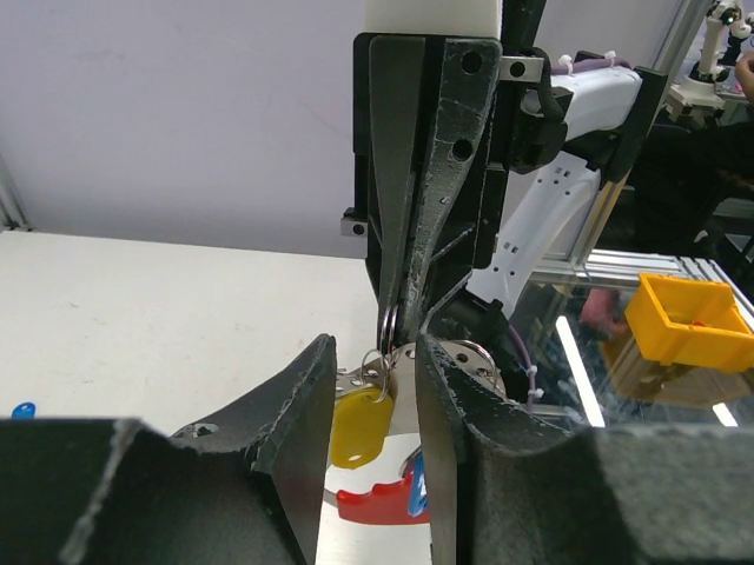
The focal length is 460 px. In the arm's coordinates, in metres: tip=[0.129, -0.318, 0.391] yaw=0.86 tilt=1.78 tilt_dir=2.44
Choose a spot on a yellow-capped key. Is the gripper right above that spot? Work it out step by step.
Yellow-capped key: pixel (359, 418)
Spot straight below the gripper: (374, 378)
Offset right in the picture ≈ -0.004 m
Offset up in the picture ≈ -0.010 m
Picture right, in the arm's axes = (cos(yaw), sin(yaw)) = (cos(0.86), sin(0.86)) = (0.652, 0.758)
Picture up, in the arm's axes = (-sin(yaw), cos(yaw)) = (-0.758, 0.652)
Move = offset right × picture right + offset up × picture up = -0.004 × (0.652, 0.758) + (-0.010) × (-0.758, 0.652) = (0.005, -0.010) m
Goal = tip + move = (0.129, -0.318) + (0.005, -0.010) = (0.134, -0.328) m
Length of the move = √(0.005² + (-0.010)²) = 0.011 m
Lined up (within 0.02 m)? 0.011 < 0.02, so yes
